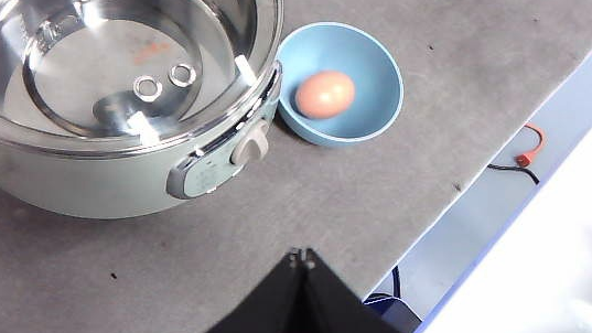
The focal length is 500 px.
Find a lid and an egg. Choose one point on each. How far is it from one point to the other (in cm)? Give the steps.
Lid: at (52, 70), depth ~ 40.4 cm
Egg: at (326, 94), depth ~ 45.0 cm
Gap across the image ~ 22.3 cm
Depth gap = 45.0 - 40.4 = 4.6 cm
Straight-line distance = sqrt(gap across the image**2 + depth gap**2) = sqrt(22.3**2 + 4.6**2) = 22.8 cm
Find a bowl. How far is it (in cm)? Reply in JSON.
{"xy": [321, 46], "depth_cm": 47.0}
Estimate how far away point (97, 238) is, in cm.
40.1
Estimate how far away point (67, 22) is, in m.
0.41
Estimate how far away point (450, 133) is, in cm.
51.0
